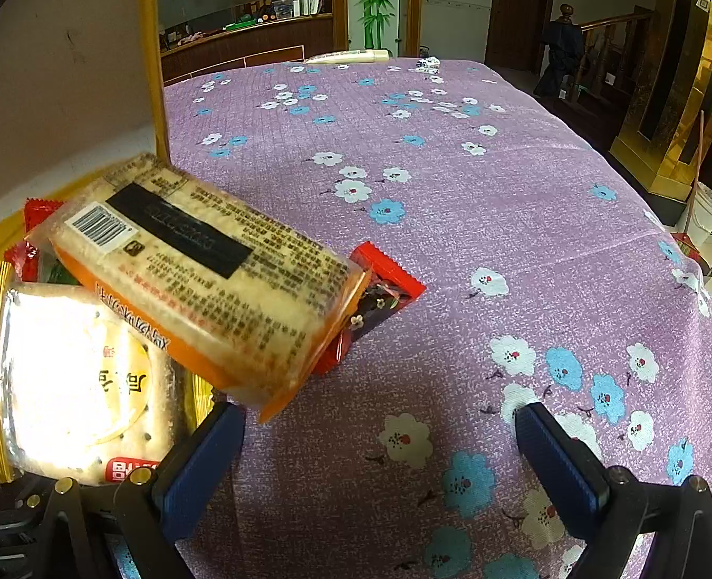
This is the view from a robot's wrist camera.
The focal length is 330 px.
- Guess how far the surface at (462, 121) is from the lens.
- Approx. 26.9 cm.
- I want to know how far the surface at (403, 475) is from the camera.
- Approx. 9.6 cm.
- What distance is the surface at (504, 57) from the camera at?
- Approx. 321.1 cm.
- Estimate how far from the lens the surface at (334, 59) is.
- Approx. 44.2 cm.
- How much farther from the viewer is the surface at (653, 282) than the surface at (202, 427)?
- Approx. 5.1 cm.
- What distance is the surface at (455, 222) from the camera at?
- Approx. 17.6 cm.
